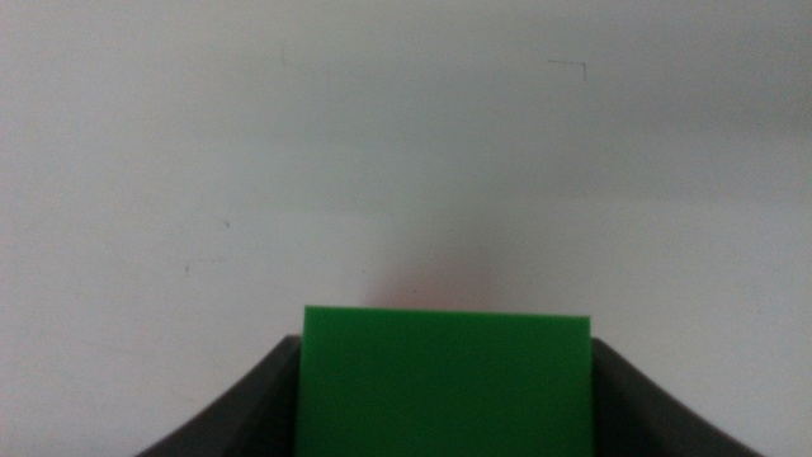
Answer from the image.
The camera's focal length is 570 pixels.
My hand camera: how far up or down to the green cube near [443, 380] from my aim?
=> 0.8 centimetres up
